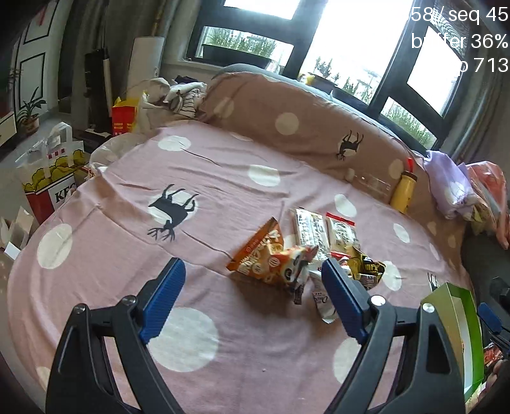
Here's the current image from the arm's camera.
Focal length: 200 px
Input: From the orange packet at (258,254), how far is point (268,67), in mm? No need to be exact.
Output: 1184
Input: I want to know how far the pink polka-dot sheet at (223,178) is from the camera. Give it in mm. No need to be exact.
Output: 335
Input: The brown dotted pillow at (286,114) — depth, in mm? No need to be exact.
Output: 508
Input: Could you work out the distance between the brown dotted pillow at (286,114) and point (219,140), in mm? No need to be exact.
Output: 218
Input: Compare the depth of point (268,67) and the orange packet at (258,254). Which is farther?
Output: point (268,67)
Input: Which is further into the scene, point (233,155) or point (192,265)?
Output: point (233,155)
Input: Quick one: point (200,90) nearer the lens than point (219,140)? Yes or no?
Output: No.
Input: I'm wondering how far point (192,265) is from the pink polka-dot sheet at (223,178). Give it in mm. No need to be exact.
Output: 175
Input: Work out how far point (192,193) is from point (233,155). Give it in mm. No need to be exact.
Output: 151
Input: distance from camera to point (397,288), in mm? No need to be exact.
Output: 267
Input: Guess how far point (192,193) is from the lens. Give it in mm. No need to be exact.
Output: 286
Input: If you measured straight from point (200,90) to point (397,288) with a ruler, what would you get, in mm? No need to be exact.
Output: 720
